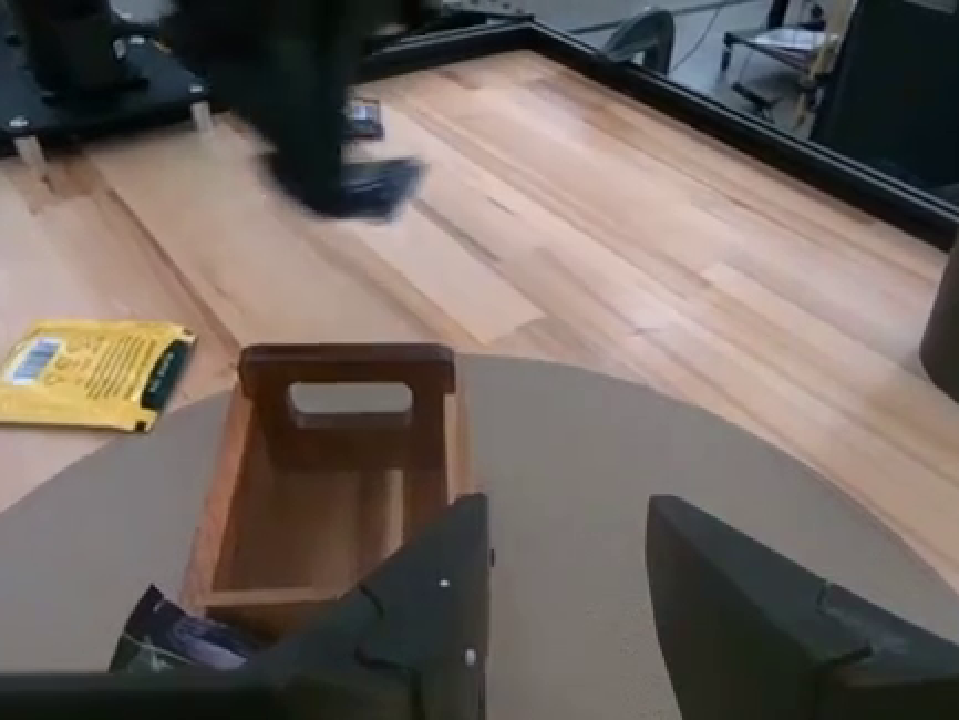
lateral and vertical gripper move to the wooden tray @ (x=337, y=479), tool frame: left: 7.3 cm, down: 6.3 cm
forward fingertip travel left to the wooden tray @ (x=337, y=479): 14.0 cm
